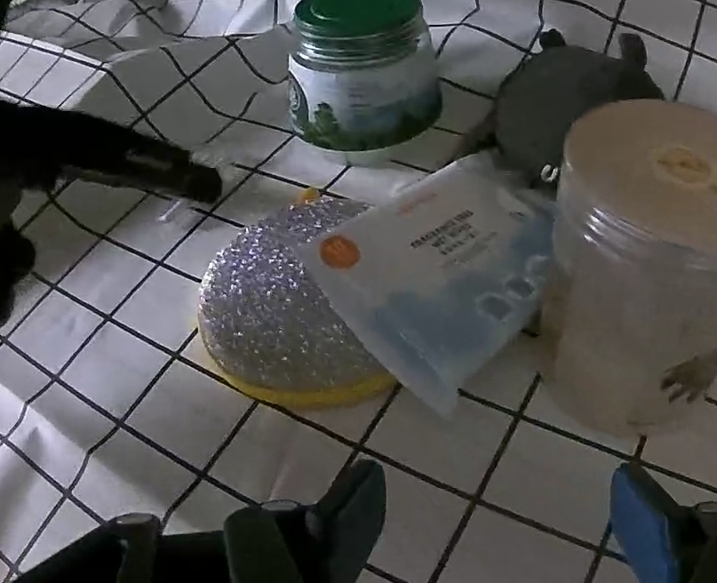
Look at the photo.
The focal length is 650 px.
What's the camera's distance to the point at 203,3?
Answer: The depth is 0.481 m.
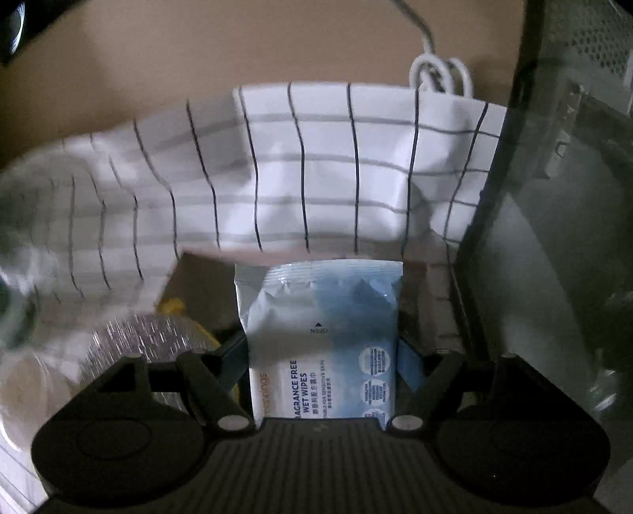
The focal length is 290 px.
What's the camera's distance to the point at 327,321?
Answer: The depth is 0.124 m.
